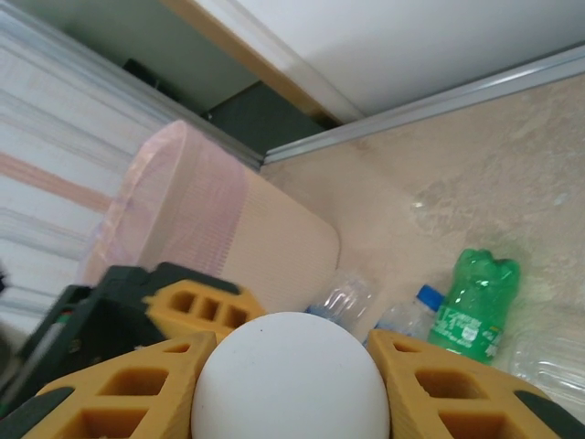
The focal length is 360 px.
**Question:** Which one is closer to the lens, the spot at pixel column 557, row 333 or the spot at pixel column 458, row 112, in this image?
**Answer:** spot at pixel column 557, row 333

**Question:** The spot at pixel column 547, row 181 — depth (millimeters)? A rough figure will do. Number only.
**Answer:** 390

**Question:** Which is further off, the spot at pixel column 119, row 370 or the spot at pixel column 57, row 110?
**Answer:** spot at pixel column 57, row 110

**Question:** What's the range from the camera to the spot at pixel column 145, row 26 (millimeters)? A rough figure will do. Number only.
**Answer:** 2922

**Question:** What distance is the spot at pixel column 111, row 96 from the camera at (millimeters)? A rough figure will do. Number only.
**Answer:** 743

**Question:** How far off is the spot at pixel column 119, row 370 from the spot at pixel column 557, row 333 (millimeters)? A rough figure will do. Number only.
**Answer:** 394

